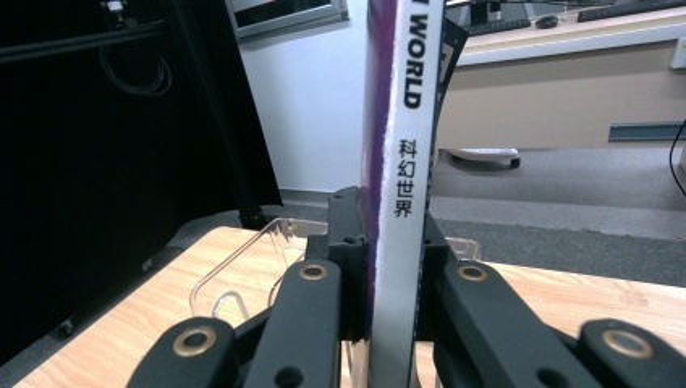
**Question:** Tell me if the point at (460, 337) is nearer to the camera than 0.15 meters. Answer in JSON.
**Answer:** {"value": true}

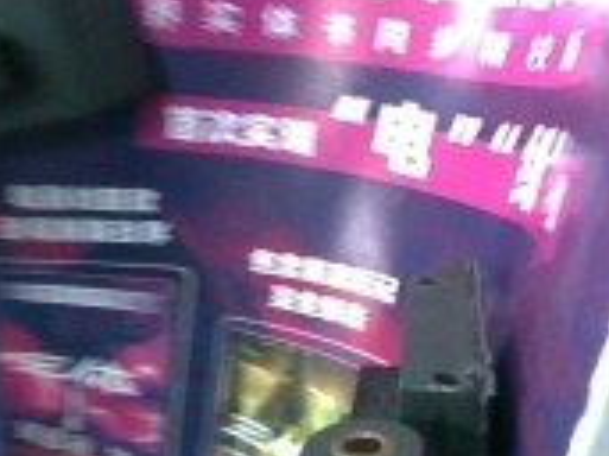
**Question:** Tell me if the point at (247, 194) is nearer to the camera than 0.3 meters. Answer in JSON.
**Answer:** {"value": true}

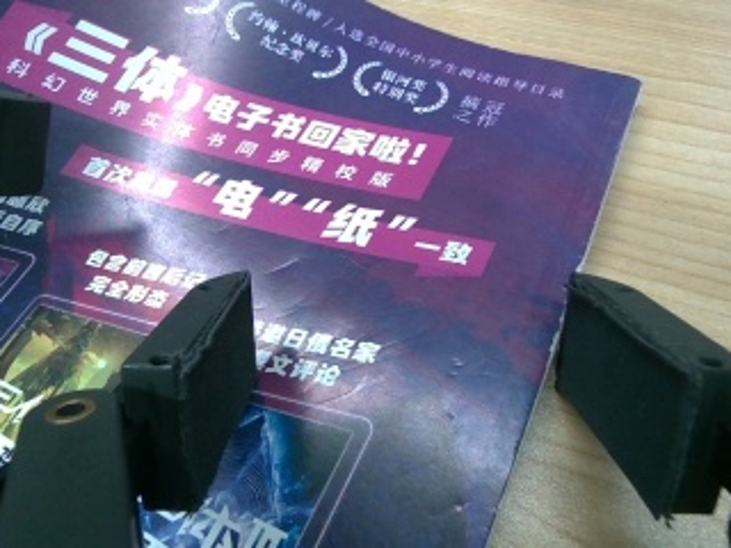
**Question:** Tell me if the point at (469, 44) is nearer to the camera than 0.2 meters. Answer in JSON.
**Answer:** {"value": true}

